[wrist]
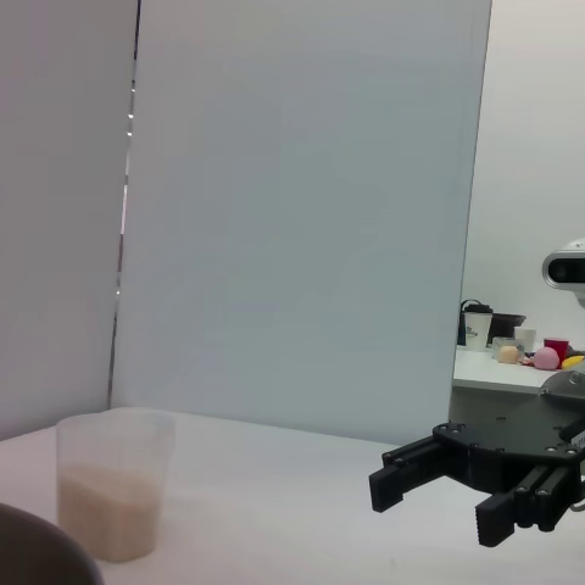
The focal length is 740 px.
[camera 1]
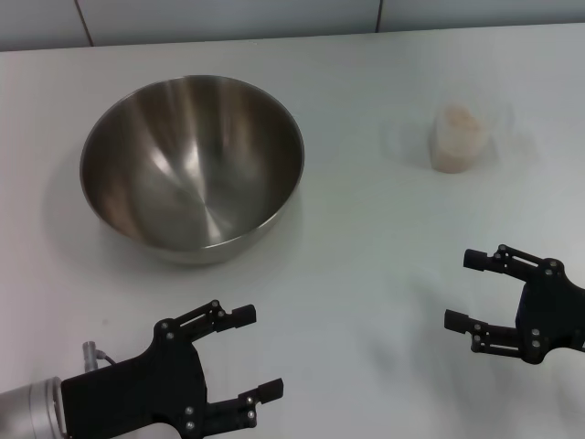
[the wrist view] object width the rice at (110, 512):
6.0 cm
